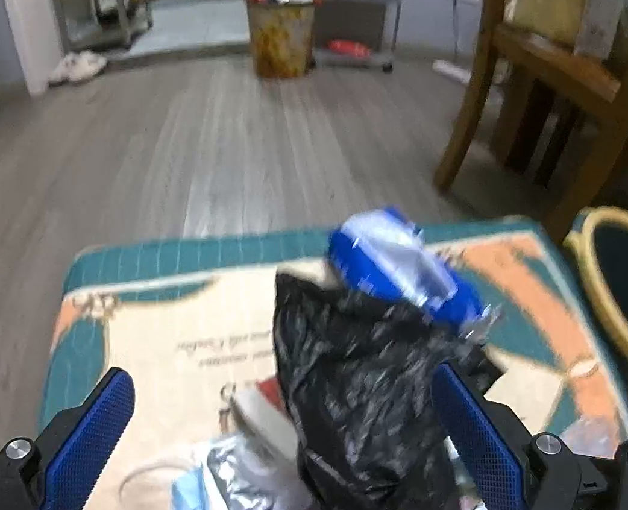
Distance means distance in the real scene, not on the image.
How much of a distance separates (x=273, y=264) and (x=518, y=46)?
54.1 cm

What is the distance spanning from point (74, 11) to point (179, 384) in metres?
2.245

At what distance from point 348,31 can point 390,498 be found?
1.540 meters

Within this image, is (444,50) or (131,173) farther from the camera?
(444,50)

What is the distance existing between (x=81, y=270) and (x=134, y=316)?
86 mm

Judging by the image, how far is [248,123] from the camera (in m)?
0.979

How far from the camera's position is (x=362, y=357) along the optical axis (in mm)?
161

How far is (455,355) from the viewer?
0.577 ft

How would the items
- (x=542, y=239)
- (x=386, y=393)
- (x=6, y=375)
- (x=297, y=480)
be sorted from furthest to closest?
(x=6, y=375) > (x=542, y=239) > (x=297, y=480) > (x=386, y=393)

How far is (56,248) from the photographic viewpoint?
629 millimetres

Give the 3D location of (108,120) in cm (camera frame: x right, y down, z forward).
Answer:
(-64.6, -43.4, 99.5)

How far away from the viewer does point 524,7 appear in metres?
0.439

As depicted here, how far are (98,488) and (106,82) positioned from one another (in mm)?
1542

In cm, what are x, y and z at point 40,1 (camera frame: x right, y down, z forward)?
(-124.6, -121.9, 107.0)

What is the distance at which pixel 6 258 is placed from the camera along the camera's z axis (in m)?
0.599

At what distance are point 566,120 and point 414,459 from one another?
0.974m

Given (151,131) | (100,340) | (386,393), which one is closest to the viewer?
(386,393)

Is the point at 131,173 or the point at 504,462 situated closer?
the point at 504,462

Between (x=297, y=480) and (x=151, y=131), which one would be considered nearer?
(x=297, y=480)

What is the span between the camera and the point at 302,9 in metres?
1.011

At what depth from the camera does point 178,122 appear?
3.204 feet

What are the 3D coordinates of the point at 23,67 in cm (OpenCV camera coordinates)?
(-127.2, -85.8, 111.4)

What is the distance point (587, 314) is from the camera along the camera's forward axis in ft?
1.011
